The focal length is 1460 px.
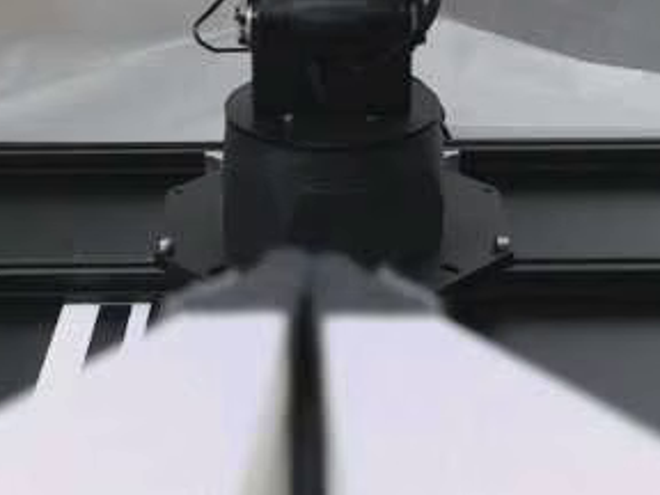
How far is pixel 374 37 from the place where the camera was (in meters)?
0.542

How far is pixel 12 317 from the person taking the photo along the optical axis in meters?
0.744

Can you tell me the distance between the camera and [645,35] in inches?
41.56

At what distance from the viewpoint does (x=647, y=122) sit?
0.995 m

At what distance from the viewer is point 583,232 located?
83.3 centimetres

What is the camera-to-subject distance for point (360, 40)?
54.2 cm

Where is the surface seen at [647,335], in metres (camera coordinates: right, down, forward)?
(0.156, 0.044, 0.726)

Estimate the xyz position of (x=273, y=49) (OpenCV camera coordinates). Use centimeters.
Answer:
(-2.1, -7.4, 54.7)

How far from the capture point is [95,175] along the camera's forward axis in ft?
2.936

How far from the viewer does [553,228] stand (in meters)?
0.839

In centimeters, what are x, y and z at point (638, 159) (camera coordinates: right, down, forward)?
(19.0, -5.5, 90.7)

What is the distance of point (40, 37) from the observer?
100.0cm

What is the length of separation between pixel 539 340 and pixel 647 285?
8.2 cm
